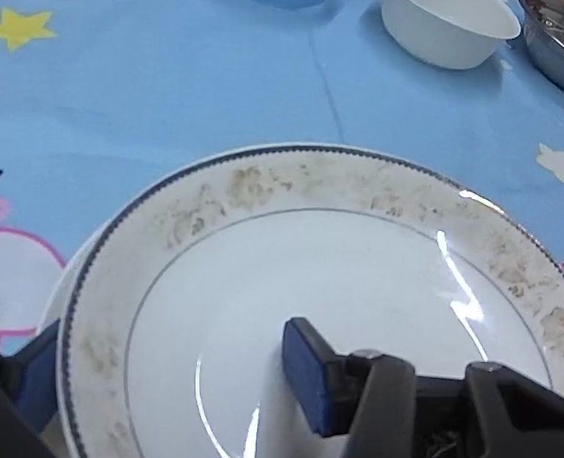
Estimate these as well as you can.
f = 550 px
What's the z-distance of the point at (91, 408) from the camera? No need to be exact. ~12 cm
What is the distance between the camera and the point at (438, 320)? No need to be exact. ~18 cm
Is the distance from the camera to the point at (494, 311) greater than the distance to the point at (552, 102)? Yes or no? no
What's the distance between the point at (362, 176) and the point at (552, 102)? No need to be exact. ~29 cm
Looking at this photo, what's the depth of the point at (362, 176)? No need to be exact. ~19 cm
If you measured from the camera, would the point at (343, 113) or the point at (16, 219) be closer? the point at (16, 219)
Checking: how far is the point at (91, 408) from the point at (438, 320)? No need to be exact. ~12 cm
